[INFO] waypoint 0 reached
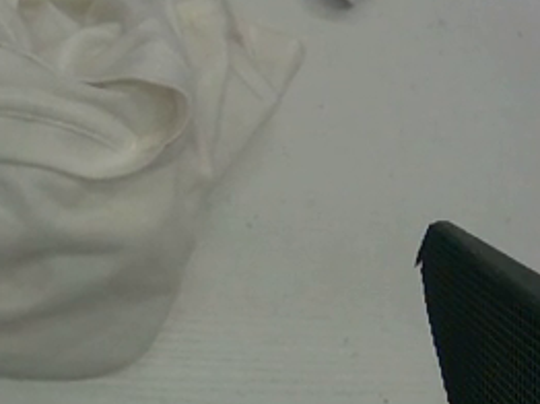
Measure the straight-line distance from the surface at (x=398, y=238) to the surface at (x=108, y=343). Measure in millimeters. Roughly 180 millimeters.
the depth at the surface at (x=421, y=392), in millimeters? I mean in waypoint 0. Roughly 437 millimeters.
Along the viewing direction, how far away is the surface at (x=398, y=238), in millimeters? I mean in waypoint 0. Roughly 464 millimeters.
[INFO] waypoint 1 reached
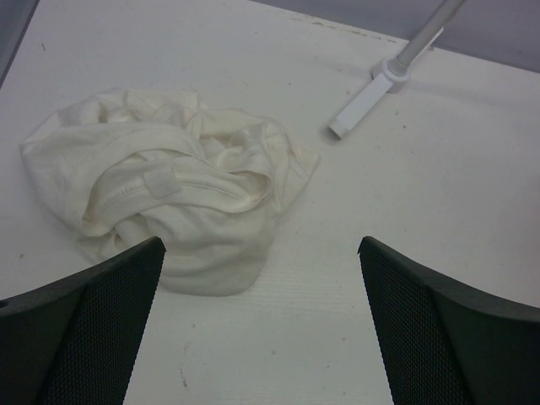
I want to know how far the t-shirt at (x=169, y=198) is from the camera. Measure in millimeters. Roughly 307 millimeters.
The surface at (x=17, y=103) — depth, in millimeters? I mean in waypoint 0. Roughly 309 millimeters.
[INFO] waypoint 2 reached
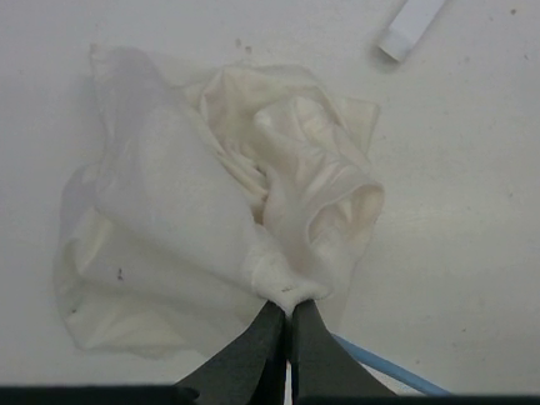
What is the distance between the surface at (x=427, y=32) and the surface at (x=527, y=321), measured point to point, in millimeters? Roughly 289 millimeters.
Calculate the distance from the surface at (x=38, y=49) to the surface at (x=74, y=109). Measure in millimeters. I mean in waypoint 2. Roughly 64 millimeters.
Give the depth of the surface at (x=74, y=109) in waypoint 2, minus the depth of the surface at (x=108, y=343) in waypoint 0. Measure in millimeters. 82 millimeters.
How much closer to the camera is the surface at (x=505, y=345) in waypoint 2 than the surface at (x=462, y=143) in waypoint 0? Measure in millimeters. 87 millimeters.
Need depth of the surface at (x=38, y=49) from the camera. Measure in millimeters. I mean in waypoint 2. Roughly 463 millimeters.
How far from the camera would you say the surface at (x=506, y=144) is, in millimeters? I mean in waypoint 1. Roughly 583 millimeters.
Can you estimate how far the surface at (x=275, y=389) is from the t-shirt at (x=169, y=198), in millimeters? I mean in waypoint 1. Roughly 231 millimeters.
